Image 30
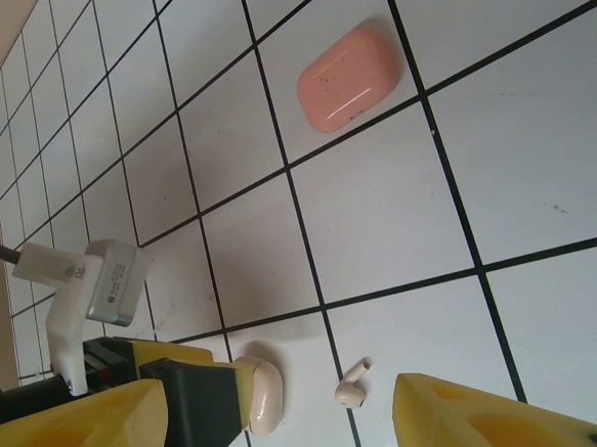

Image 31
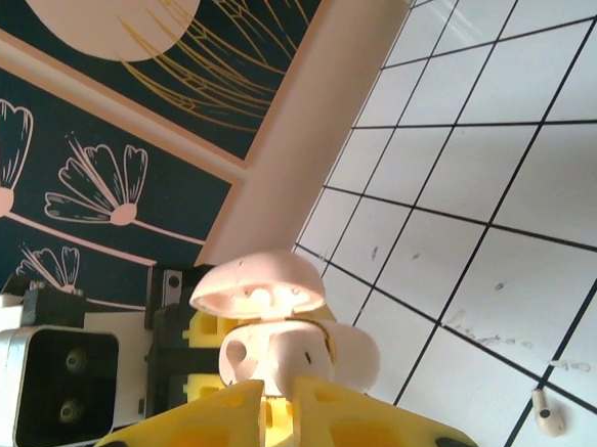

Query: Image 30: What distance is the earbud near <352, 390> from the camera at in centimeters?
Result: 25.1cm from the camera.
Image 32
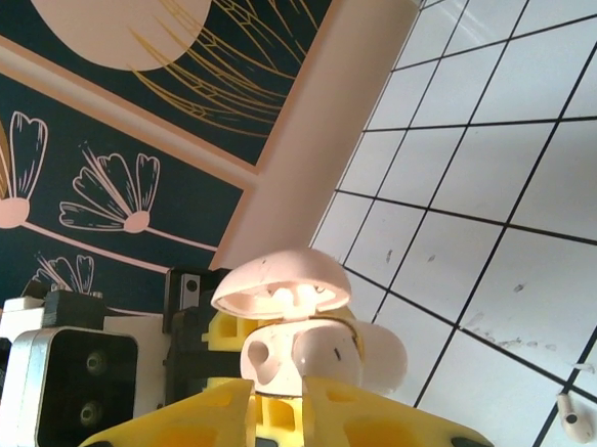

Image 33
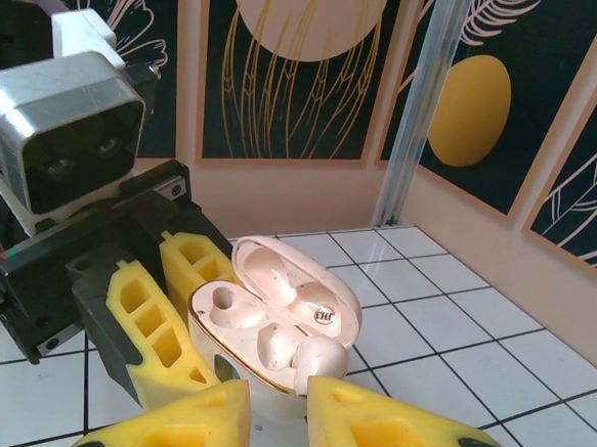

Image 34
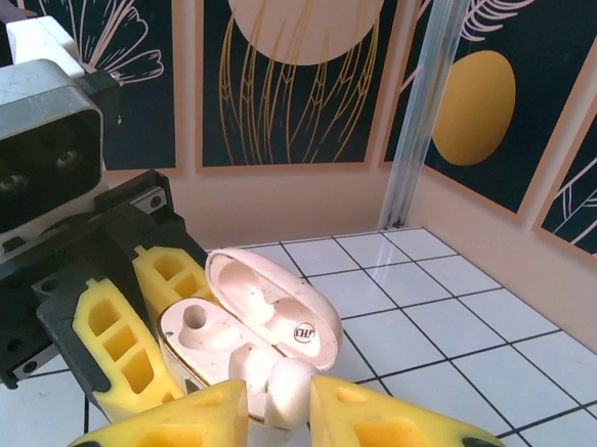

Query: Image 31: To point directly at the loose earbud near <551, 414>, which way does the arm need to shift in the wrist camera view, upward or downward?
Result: Head down to aim at the loose earbud near <551, 414>.
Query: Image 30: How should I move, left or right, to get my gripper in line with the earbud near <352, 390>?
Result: My answer: right.
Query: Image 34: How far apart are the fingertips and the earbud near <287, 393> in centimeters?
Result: Close to 0.9cm.
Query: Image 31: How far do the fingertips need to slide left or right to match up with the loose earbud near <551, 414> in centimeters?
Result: I'd say 18.4cm right.
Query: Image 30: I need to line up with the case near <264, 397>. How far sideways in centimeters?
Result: For the case near <264, 397>: 0.6cm left.
